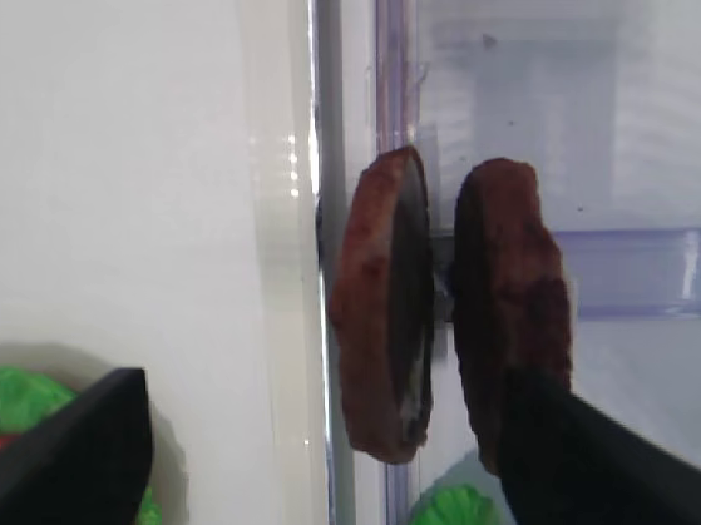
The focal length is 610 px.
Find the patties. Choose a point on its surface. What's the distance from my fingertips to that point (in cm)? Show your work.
Where the fingertips would meet: pixel (323, 406), depth ≈ 12.2 cm
Patties: pixel (381, 318), depth ≈ 13.8 cm
Forward = object depth - fingertip depth = 13.8 - 12.2 = 1.6 cm
Right of the fingertips ≈ 1.3 cm
Down from the fingertips ≈ -1.7 cm
Total distance = √(forward² + right² + down²) = √(1.6² + 1.3² + (-1.7)²) = 2.7 cm
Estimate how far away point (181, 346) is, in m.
0.246
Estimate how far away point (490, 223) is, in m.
0.152
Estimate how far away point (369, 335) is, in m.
0.140
